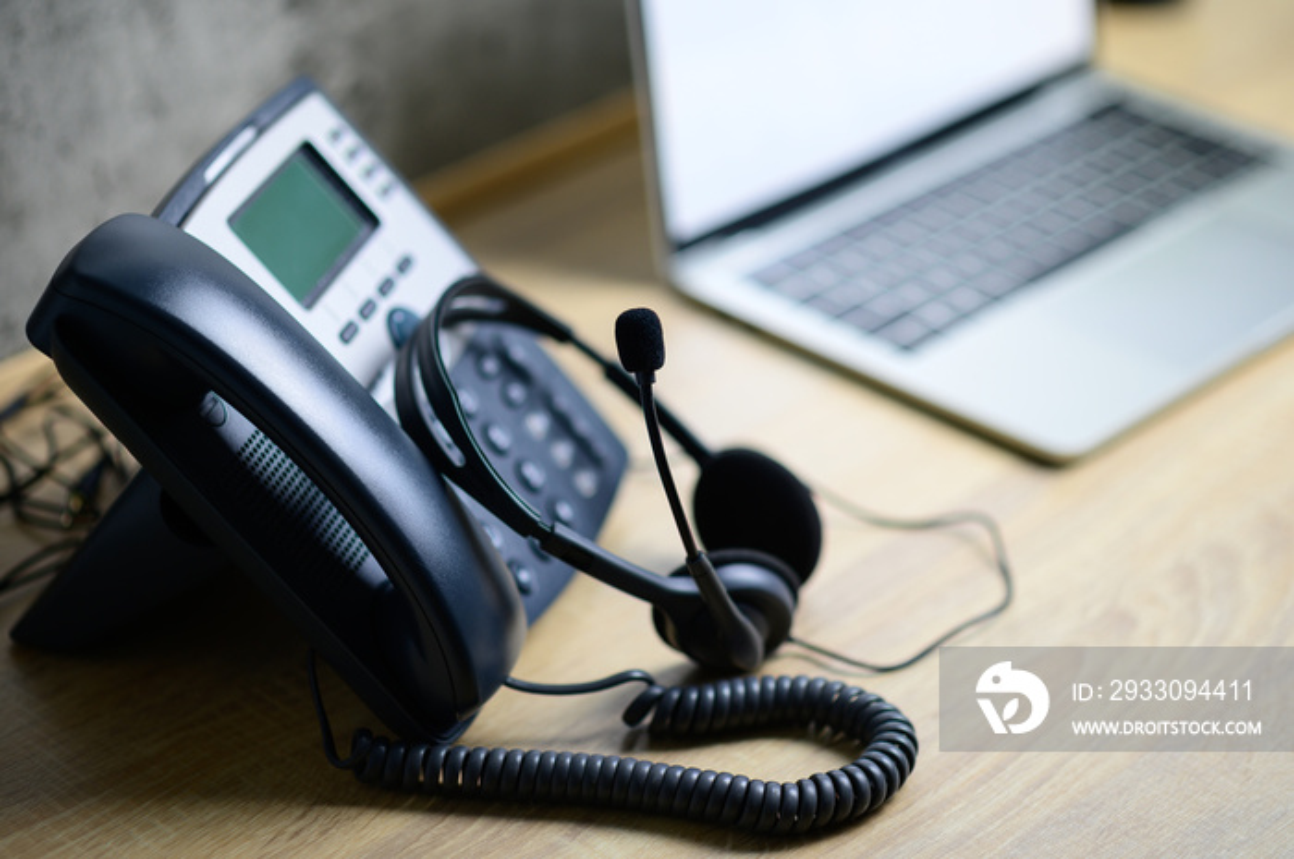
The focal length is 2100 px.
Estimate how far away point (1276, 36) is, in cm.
116.8
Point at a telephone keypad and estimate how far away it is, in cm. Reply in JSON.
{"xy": [535, 451], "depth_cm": 76.6}
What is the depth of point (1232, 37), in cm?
117.2
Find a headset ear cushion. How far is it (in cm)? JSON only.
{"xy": [756, 508], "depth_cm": 73.7}
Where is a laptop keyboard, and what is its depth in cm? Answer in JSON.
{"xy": [1002, 224], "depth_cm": 95.0}
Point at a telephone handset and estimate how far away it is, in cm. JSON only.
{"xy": [313, 420], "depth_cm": 63.6}
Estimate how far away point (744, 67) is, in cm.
92.0
